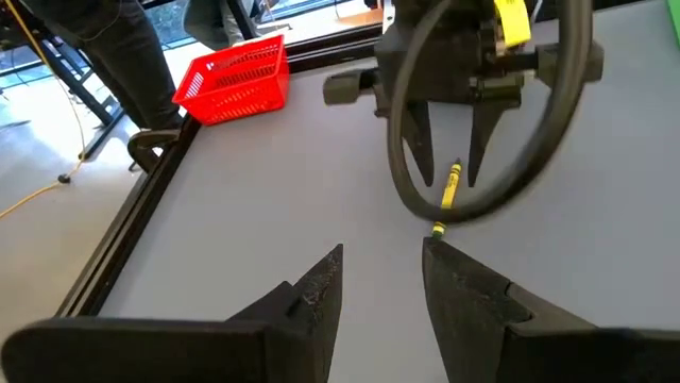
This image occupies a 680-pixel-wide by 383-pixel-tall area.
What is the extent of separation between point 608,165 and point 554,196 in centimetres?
5.7

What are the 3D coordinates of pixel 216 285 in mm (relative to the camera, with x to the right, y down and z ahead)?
(-114, 82, 309)

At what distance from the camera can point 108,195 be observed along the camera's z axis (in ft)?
6.40

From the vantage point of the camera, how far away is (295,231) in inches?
12.87

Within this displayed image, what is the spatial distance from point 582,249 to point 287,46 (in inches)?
19.49

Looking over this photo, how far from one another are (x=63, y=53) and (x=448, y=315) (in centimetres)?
292.6

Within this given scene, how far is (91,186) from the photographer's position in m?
2.06

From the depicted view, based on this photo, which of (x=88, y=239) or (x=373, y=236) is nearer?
(x=373, y=236)

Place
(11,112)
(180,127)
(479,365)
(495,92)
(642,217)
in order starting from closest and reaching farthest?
(479,365)
(495,92)
(642,217)
(180,127)
(11,112)

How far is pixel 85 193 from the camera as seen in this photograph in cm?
203.1

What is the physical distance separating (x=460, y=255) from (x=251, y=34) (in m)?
2.23

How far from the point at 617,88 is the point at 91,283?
55.0 centimetres

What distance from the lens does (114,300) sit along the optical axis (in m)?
0.33

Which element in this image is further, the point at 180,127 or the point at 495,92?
the point at 180,127

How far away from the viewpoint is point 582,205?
0.27 m

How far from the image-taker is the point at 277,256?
0.31 meters

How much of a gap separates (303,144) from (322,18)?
7.484 feet

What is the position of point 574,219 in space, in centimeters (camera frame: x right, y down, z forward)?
(17.8, 1.9, 26.3)

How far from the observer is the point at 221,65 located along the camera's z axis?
0.53 metres

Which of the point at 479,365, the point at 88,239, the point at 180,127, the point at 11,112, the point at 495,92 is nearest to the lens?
the point at 479,365

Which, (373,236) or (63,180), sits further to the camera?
(63,180)

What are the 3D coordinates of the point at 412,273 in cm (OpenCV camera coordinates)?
(5.4, 6.2, 26.8)

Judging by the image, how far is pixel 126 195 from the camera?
1907mm
